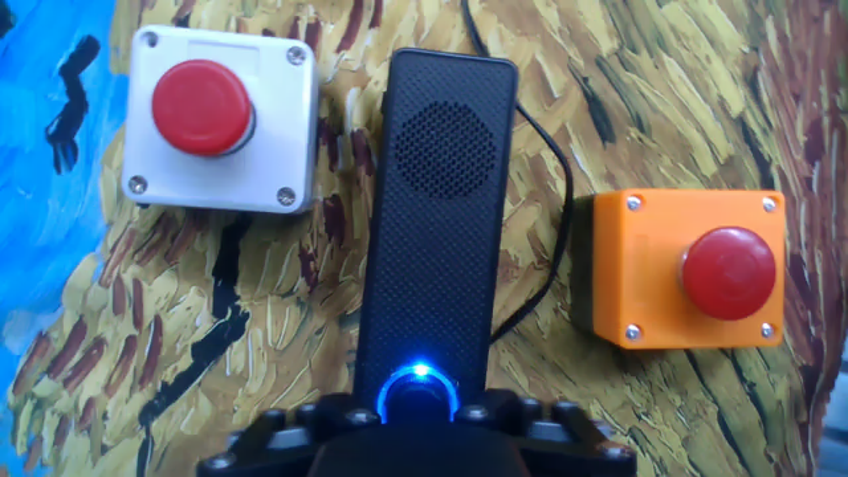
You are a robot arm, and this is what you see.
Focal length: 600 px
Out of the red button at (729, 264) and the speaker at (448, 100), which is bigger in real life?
The speaker.
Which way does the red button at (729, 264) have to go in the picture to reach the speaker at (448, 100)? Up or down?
Up.
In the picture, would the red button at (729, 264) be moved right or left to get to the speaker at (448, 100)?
Left.
